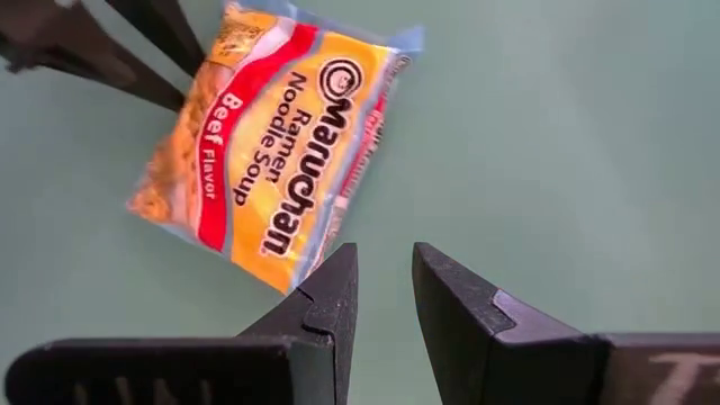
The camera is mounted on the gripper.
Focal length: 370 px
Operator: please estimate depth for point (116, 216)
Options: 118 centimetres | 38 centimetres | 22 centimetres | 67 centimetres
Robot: 22 centimetres
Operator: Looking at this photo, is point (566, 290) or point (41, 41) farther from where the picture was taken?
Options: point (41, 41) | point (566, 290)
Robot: point (566, 290)
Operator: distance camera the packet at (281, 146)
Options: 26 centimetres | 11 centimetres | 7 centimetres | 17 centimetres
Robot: 17 centimetres
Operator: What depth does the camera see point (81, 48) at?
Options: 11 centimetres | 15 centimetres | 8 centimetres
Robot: 15 centimetres
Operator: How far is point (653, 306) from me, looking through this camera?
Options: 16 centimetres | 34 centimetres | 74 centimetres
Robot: 16 centimetres
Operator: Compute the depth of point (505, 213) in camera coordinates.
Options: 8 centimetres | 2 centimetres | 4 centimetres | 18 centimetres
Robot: 18 centimetres
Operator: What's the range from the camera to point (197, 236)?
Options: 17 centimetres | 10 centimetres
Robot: 17 centimetres
